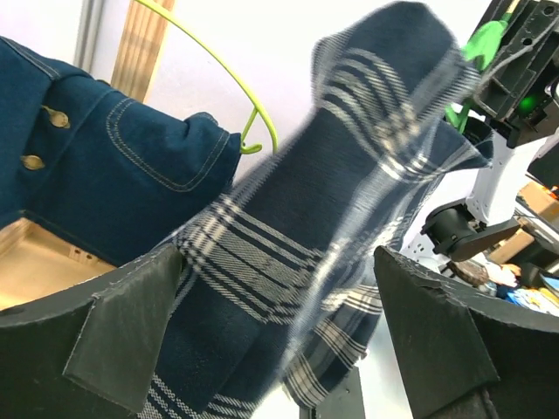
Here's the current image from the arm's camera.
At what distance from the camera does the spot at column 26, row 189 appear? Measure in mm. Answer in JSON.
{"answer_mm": 400}
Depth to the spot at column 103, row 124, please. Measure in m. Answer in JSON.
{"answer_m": 0.378}
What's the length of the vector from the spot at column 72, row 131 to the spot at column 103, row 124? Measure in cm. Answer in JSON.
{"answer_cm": 3.4}
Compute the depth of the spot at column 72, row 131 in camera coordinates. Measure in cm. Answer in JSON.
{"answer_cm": 37.4}
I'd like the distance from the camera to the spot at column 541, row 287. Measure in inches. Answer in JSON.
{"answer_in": 123.8}
